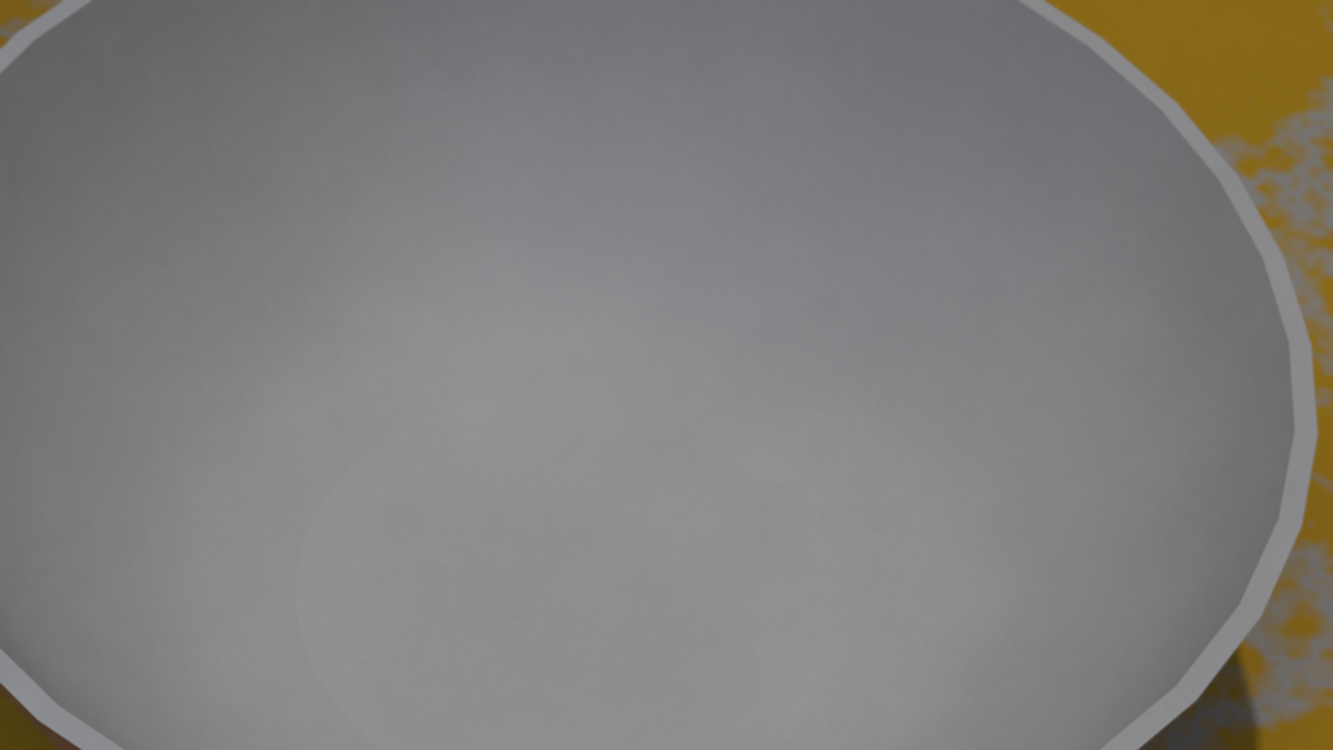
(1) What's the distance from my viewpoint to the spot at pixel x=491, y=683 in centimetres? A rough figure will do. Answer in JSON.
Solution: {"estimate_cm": 43}
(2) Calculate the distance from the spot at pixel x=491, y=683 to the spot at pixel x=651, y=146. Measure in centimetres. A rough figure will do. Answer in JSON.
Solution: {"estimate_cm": 10}
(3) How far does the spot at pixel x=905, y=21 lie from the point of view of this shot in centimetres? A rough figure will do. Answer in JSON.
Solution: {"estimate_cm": 47}
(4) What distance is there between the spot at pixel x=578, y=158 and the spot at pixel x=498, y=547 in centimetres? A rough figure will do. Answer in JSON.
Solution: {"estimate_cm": 7}
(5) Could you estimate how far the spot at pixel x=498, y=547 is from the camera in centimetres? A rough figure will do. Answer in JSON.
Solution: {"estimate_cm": 45}
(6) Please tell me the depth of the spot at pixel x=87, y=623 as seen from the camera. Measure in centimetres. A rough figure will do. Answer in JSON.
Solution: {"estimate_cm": 41}
